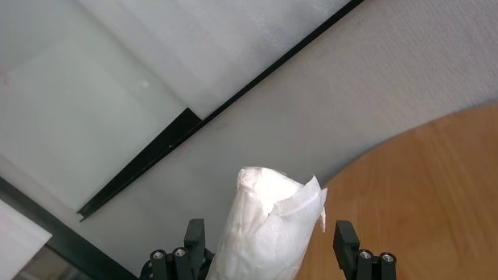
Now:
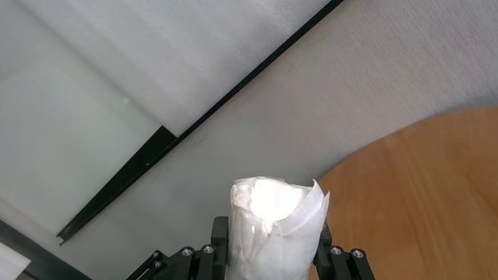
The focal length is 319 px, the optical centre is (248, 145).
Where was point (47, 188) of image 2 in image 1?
[70, 166]
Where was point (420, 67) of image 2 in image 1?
[461, 55]
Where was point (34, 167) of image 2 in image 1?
[59, 145]
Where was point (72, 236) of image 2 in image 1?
[92, 213]
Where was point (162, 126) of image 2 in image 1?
[187, 108]
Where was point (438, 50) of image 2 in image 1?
[483, 38]
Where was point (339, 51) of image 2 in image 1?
[375, 37]
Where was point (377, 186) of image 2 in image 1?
[407, 176]
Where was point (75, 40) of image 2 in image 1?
[106, 18]
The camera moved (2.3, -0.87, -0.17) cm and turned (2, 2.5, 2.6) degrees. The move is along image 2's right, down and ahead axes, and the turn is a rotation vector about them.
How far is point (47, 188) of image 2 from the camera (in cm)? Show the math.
Match in image 1: (70, 166)
Lens distortion: small
Corrected for the turn = (70, 166) rotated by (-2, -2.5, -2.6) degrees = (52, 187)
Shift in x = 52 - 47 = 5 px, too small to triangulate
Depth by eye ~ 130.9 cm
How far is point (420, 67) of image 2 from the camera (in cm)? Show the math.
Match in image 1: (461, 55)
Lens distortion: small
Corrected for the turn = (461, 55) rotated by (-2, -2.5, -2.6) degrees = (436, 60)
Shift in x = 436 - 420 = 16 px
Pixels from centre = 436 - 248 = 188 px
Depth = (focal length * move right - pixels from centre * move ahead) / shift = (319 * 2.3 - 188 * (-0.17)) / 16 = (733.7 - (-31.96)) / 16 = 765.66 / 16 = 47.9 cm
